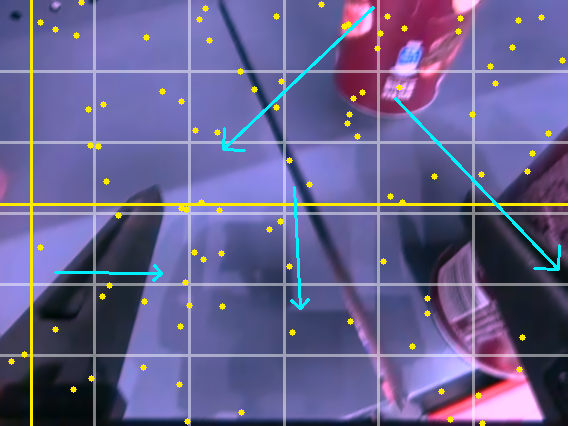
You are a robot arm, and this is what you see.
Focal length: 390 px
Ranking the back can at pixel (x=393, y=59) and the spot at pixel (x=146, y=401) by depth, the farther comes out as the back can at pixel (x=393, y=59).
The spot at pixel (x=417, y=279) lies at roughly 0.19 m from the camera.
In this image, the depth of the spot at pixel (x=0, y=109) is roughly 0.24 m.
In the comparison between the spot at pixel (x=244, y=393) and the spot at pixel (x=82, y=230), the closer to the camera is the spot at pixel (x=244, y=393).
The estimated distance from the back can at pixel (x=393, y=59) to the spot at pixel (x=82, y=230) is 0.18 m.
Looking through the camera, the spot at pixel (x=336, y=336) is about 0.18 m away.
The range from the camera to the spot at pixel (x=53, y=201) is 0.21 m.
